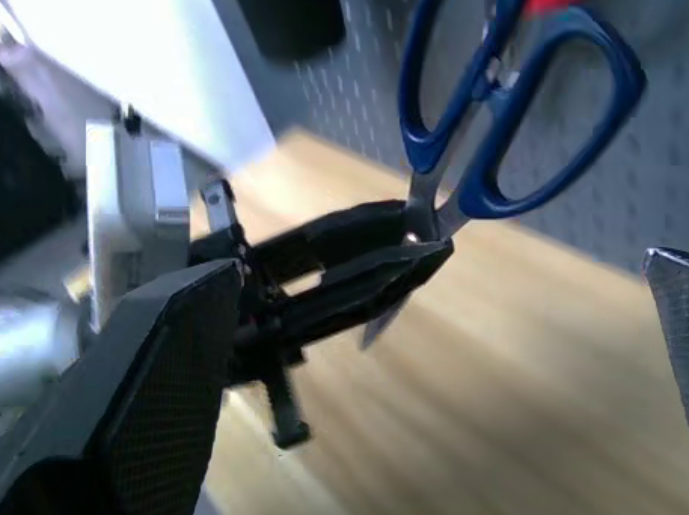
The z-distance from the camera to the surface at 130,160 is 0.175 m.
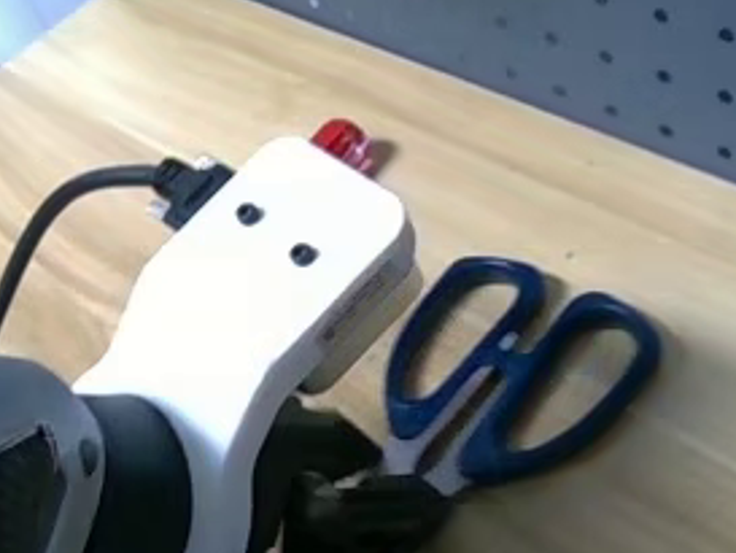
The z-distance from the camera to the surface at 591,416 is 0.326 m.
